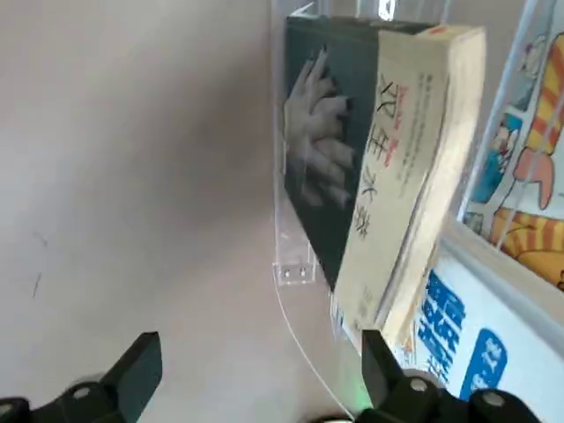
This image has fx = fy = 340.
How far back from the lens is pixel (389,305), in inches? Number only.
6.6
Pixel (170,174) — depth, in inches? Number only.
13.8
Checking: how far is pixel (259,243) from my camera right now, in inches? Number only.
16.1
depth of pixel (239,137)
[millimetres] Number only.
337
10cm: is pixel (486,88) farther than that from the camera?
yes
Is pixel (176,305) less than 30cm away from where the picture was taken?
no
